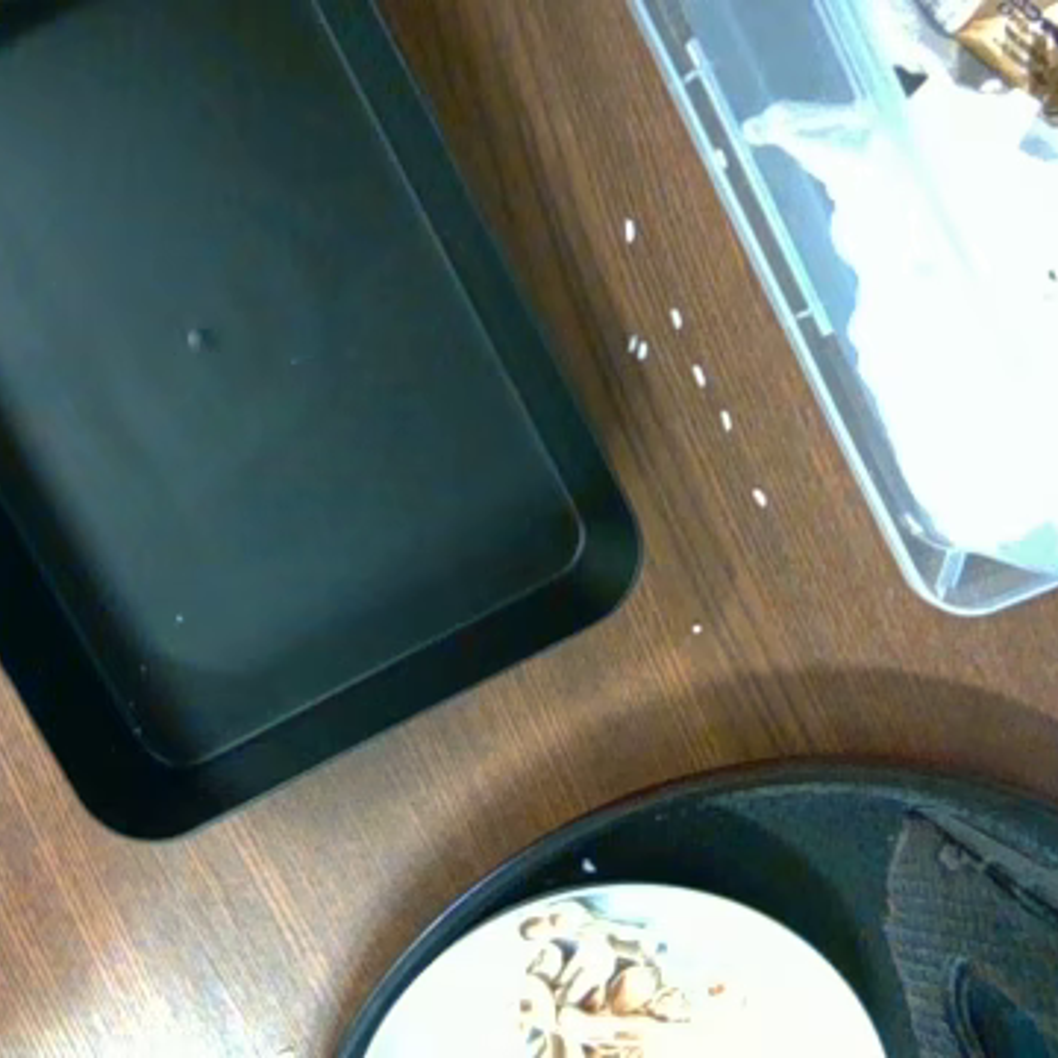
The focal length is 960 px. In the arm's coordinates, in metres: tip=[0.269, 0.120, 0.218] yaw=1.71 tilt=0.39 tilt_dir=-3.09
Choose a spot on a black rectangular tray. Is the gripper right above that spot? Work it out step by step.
Black rectangular tray: at (213, 442)
Going straight down, the gripper lands at: (405, 586)
Error right in the picture ≈ -0.064 m
Error up in the picture ≈ 0.047 m
Picture right, in the arm's axes = (cos(yaw), sin(yaw)) = (cos(1.71), sin(1.71)) = (-0.139, 0.990)
Picture up, in the arm's axes = (-sin(yaw), cos(yaw)) = (-0.990, -0.139)
Move = error right × picture right + error up × picture up = -0.064 × (-0.139, 0.990) + 0.047 × (-0.990, -0.139) = (-0.038, -0.070) m
Goal = tip + move = (0.269, 0.120) + (-0.038, -0.070) = (0.231, 0.050) m
Length of the move = √((-0.038)² + (-0.070)²) = 0.080 m
Lined up (within 0.02 m)? 0.080 ≥ 0.02, so no
